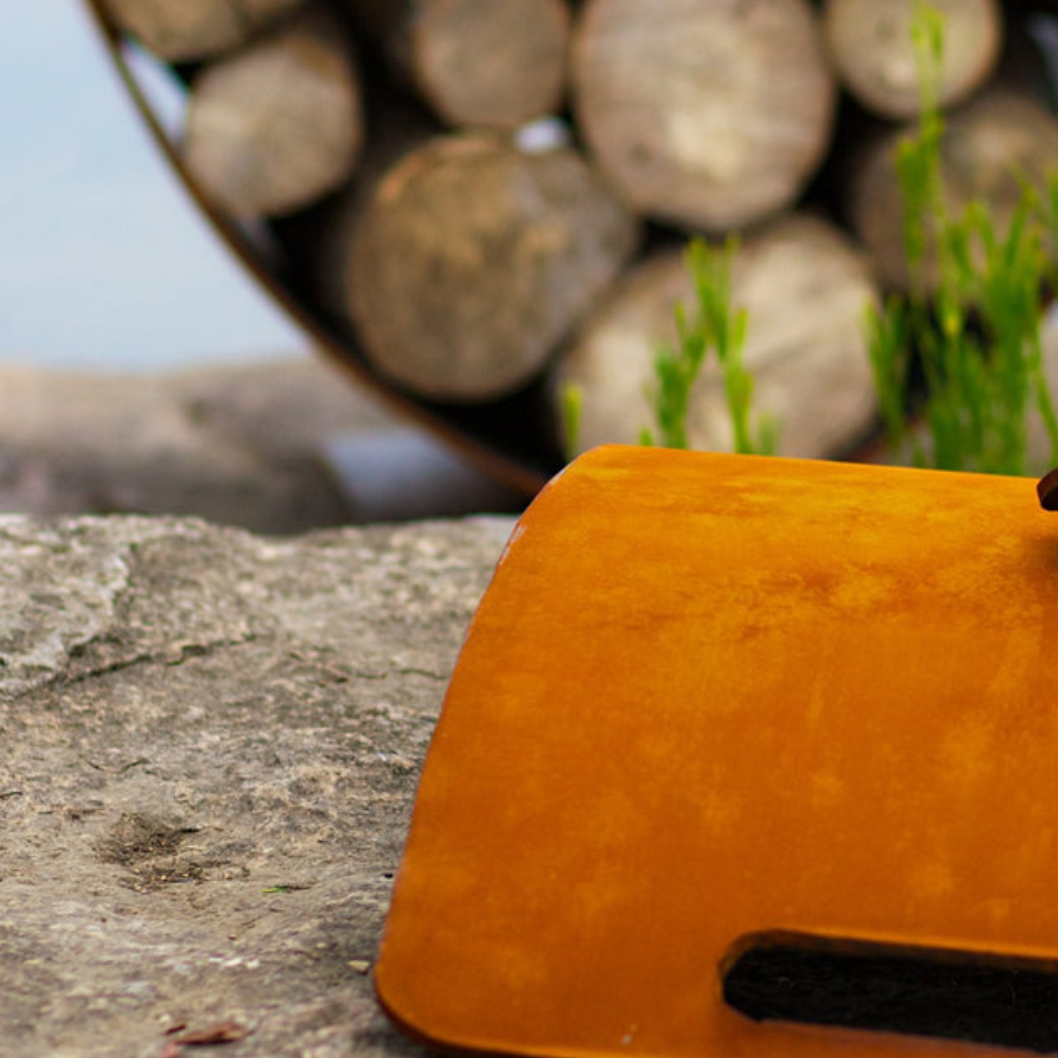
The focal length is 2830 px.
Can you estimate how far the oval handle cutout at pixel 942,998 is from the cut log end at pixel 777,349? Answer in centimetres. Looks like 81.9 centimetres.
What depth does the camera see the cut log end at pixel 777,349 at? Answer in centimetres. It's 154.4 centimetres away.
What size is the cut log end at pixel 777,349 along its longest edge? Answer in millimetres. Around 174 millimetres long.
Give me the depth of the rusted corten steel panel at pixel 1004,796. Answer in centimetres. Looks like 71.0 centimetres.
